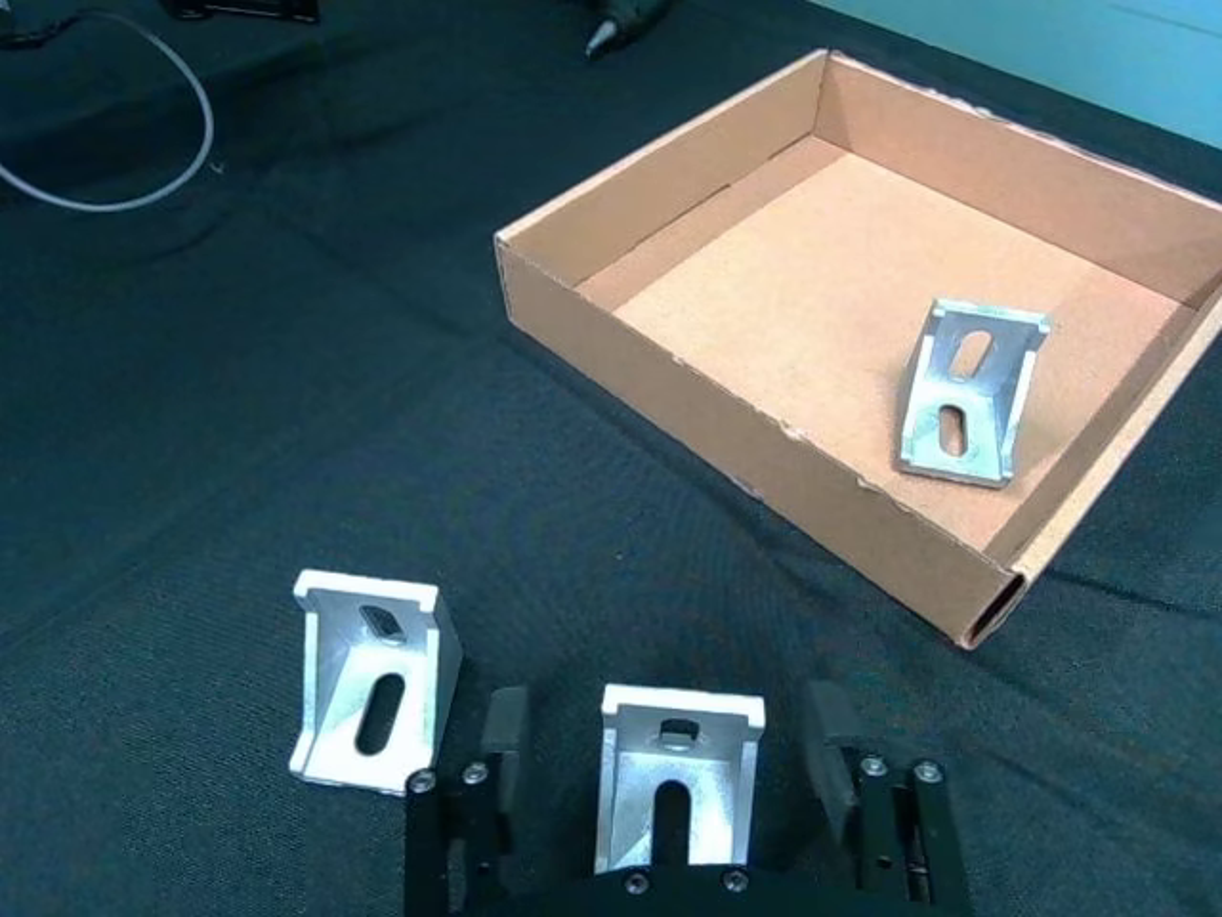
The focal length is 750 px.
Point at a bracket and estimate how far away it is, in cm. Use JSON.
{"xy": [379, 635], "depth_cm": 20.1}
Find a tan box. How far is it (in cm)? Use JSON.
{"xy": [745, 277], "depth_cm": 30.9}
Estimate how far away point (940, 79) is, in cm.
41.1
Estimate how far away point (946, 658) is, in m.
0.211
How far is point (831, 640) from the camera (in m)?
0.215
